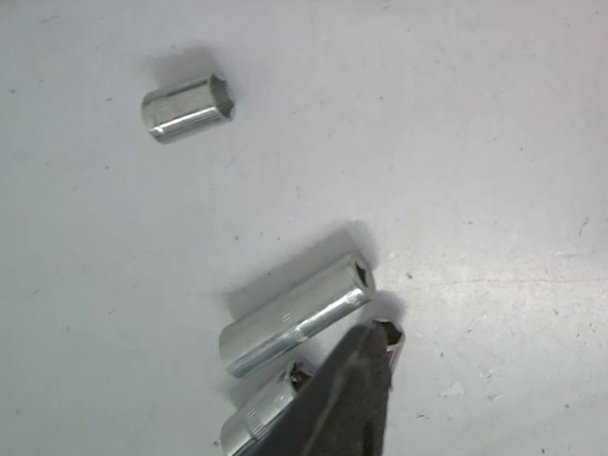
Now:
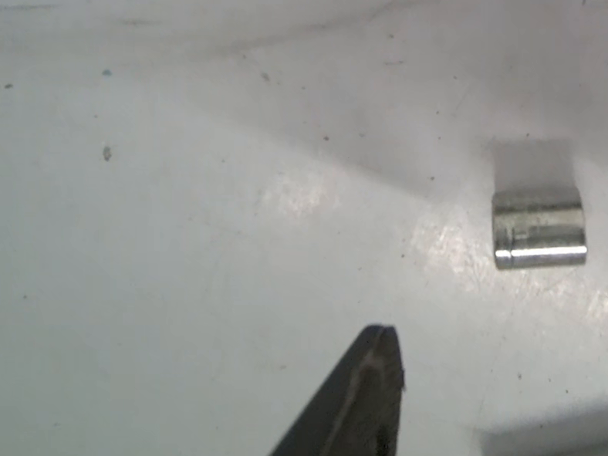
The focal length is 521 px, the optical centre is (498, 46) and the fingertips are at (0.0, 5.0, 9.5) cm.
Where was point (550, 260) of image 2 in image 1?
[192, 124]
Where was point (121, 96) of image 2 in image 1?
out of view
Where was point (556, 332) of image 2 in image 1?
[252, 192]
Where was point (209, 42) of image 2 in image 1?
out of view
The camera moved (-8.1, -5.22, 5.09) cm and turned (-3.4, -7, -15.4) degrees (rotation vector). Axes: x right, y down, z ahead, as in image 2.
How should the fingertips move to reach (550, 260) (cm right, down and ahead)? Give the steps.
In image 1: (192, 124)
Lens distortion: small
Corrected for the turn = (192, 124) rotated by (3.4, 7, 15.4) degrees = (267, 19)
Parallax in x = 267 - 550 = -283 px
Pixels from centre = 267 - 498 = -231 px
Depth = (focal length * move right - pixels from centre * move ahead) / parallax = (521 * (-8.1) - (-231) * 5.09) / (-283) = (-4220.1 - (-1175.79)) / (-283) = -3044.31 / (-283) = 10.8 cm
Right of the camera: about 1.1 cm
Down from the camera: about 4.1 cm
Offset = (right, down, depth) - fingertips = (1.1, 4.1, 10.8) - (0.0, 5.0, 9.5) = (1.1, -0.9, 1.3) cm
If I closed now, would that point be between the fingertips? maybe
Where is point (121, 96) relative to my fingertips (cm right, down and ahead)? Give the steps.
In image 1: out of view, so can't triangulate
Depth by eye: about 11.3 cm
Right of the camera = (x - centre x) * depth / focal length = (121 - 498) * 11.3 / 521 = -8.2 cm
Down from the camera = (y - centre y) * depth / focal length = (96 - 46) * 11.3 / 521 = 1.1 cm
Offset = (right, down, depth) - fingertips = (-8.2, 1.1, 11.3) - (0.0, 5.0, 9.5) = (-8.2, -3.9, 1.8) cm
If I closed now, would that point be between the fingertips? no
